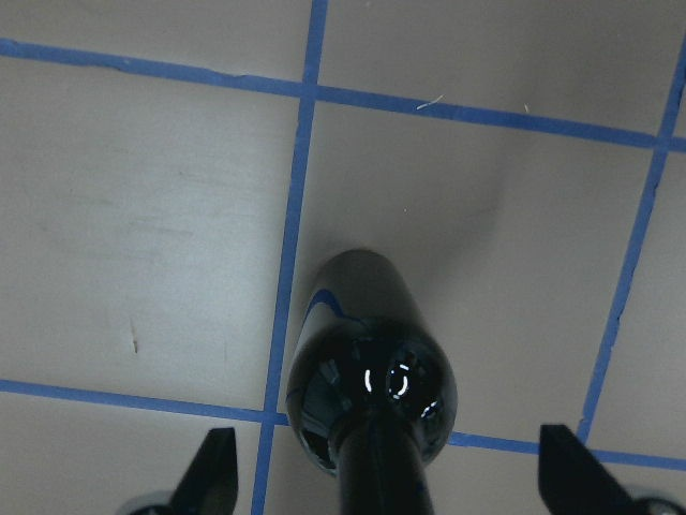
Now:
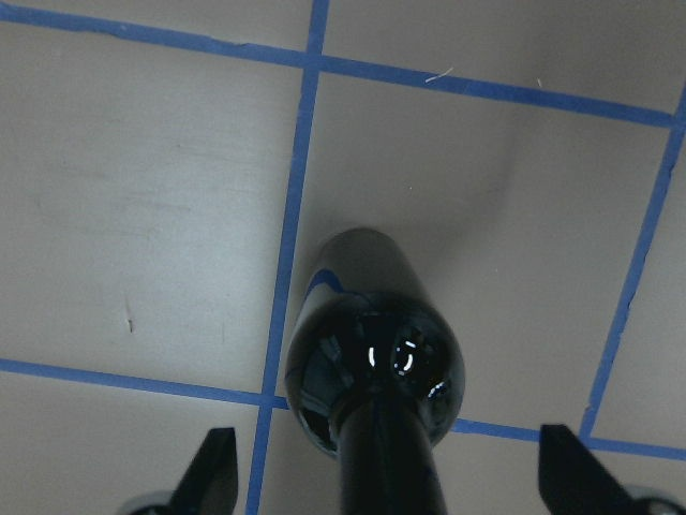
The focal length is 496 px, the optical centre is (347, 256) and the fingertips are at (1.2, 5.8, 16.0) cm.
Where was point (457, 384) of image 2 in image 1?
[449, 403]
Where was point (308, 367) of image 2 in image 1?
[308, 389]
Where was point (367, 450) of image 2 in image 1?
[364, 470]
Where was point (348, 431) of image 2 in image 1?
[347, 451]
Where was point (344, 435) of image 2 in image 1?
[343, 454]
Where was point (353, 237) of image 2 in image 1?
[350, 260]
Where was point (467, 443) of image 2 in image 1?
[464, 456]
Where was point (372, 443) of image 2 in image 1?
[369, 464]
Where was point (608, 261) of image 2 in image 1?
[597, 276]
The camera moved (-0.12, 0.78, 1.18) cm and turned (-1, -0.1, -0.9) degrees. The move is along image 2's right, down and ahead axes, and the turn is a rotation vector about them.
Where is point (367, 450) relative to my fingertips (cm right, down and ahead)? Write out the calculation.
In image 1: (364, 470)
Lens distortion: small
Corrected for the turn = (364, 470) rotated by (1, 0.1, 0.9) degrees = (361, 460)
Disparity in y = 460 - 450 = 10 px
Pixels from centre = 460 - 256 = 204 px
Depth = (focal length * move down - pixels from centre * move ahead) / disparity = (496 * 0.78 - 204 * 1.18) / 10 = (386.88 - 240.72) / 10 = 146.16 / 10 = 14.6 cm
Right of the camera = (x - centre x) * depth / focal length = (367 - 347) * 14.6 / 496 = 0.6 cm
Down from the camera = (y - centre y) * depth / focal length = (450 - 256) * 14.6 / 496 = 5.7 cm
From the fingertips = (right, down, depth) - fingertips = (0.6, 5.7, 14.6) - (1.2, 5.8, 16.0) = (-0.6, -0.1, -1.4) cm
Would the fingertips close on that exact spot? yes
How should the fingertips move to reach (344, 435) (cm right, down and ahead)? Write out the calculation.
In image 1: (343, 454)
Lens distortion: small
Corrected for the turn = (343, 454) rotated by (1, 0.1, 0.9) degrees = (341, 444)
Disparity in y = 444 - 435 = 9 px, too small to triangulate
Depth by eye ~ 15.8 cm
Right of the camera = (x - centre x) * depth / focal length = (344 - 347) * 15.8 / 496 = -0.1 cm
Down from the camera = (y - centre y) * depth / focal length = (435 - 256) * 15.8 / 496 = 5.7 cm
From the fingertips = (right, down, depth) - fingertips = (-0.1, 5.7, 15.8) - (1.2, 5.8, 16.0) = (-1.3, -0.1, -0.2) cm
Would the fingertips close on that exact spot? yes
